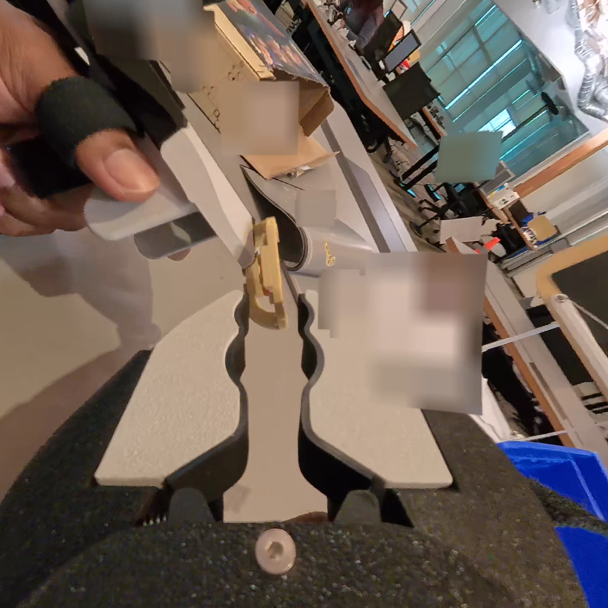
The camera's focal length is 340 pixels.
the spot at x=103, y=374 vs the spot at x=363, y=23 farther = spot at x=363, y=23
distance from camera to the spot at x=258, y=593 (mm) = 43
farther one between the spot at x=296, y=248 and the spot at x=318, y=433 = spot at x=296, y=248
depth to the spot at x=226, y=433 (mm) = 69
